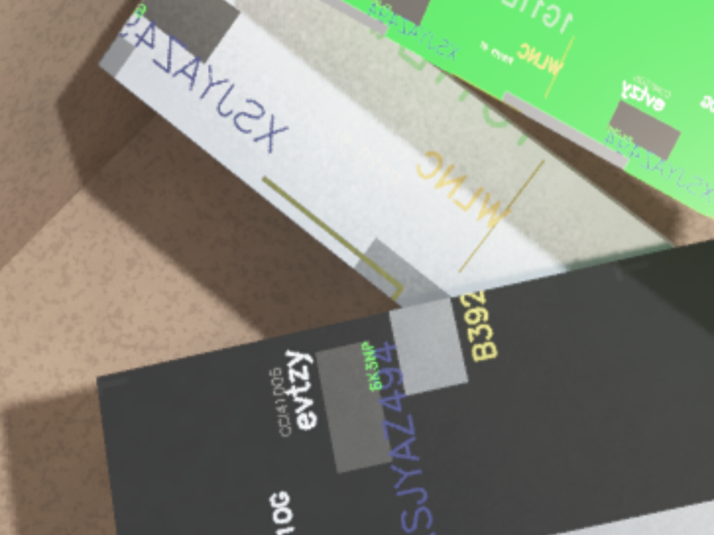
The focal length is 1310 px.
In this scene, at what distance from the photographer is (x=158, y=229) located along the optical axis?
1.844ft

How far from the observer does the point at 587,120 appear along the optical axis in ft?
1.075

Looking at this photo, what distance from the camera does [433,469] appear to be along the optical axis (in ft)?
1.172

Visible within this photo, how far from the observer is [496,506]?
13.85 inches

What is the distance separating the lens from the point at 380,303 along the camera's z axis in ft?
1.813

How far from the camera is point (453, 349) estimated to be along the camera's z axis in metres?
0.366
